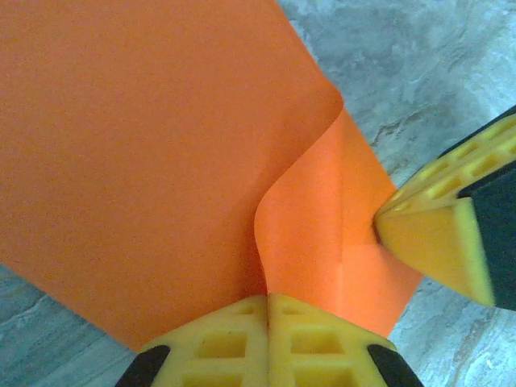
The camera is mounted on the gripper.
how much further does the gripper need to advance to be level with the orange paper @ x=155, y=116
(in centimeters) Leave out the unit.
1.3
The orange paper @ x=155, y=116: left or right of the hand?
left
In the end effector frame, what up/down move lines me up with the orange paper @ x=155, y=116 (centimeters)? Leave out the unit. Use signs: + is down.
-5.5
